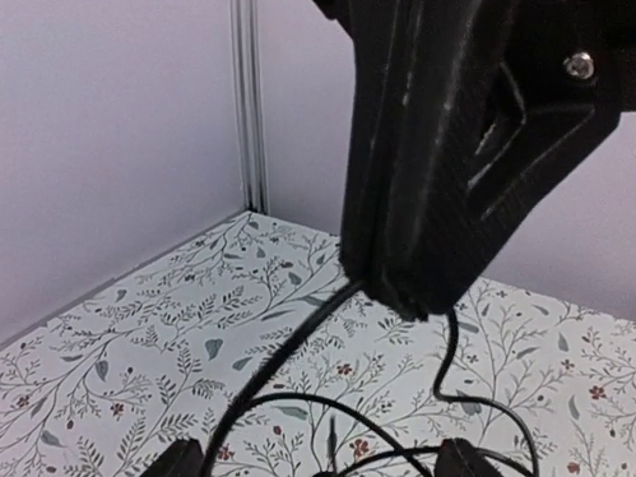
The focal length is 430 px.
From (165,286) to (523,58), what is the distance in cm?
51.0

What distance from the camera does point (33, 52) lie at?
0.386 m

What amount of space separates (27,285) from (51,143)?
6.84 inches

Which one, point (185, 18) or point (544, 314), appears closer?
point (544, 314)

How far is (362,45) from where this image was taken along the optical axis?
6.9 centimetres

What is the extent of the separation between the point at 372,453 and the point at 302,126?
0.502 m

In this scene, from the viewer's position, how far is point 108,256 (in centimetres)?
54.9

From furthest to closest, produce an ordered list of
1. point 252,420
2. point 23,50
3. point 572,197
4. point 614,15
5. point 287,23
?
point 287,23 > point 572,197 > point 23,50 > point 252,420 > point 614,15

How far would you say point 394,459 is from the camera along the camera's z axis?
30.2cm

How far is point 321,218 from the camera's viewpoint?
71.8 centimetres

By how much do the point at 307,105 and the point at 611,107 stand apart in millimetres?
600

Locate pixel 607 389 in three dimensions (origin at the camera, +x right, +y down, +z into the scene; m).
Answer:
(0.281, 0.146, 0.341)

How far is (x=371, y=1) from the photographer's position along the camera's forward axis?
69mm

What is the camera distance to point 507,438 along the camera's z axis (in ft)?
1.016

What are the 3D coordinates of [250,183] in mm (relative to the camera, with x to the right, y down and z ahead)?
(-118, -97, 749)

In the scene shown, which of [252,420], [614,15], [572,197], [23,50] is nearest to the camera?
[614,15]

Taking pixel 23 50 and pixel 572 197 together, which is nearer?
pixel 23 50

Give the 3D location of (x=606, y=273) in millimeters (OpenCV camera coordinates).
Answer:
(379, 46, 486)

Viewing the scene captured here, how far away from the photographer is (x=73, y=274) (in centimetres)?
50.5

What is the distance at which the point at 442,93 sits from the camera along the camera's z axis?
2.14 inches

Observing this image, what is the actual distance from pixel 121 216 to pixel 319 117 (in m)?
0.324

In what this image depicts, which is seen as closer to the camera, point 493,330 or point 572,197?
point 493,330

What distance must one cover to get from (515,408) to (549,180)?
335mm
